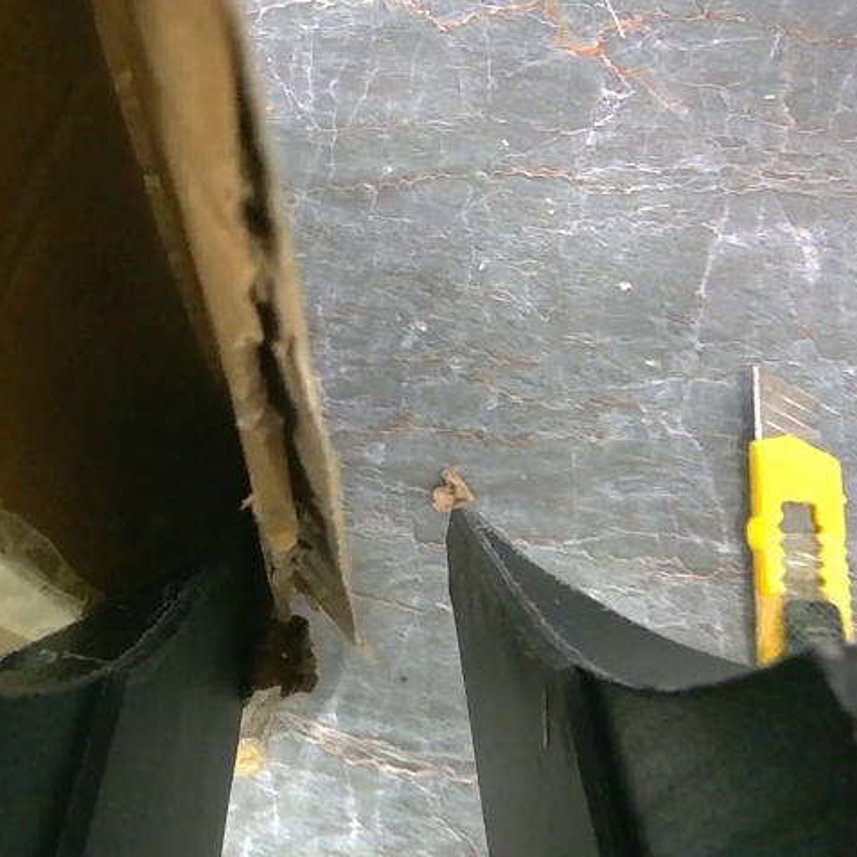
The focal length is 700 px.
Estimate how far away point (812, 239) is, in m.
0.215
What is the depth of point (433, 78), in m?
0.241
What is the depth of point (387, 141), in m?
0.237
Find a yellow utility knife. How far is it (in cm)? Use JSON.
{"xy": [795, 532], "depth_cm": 18.9}
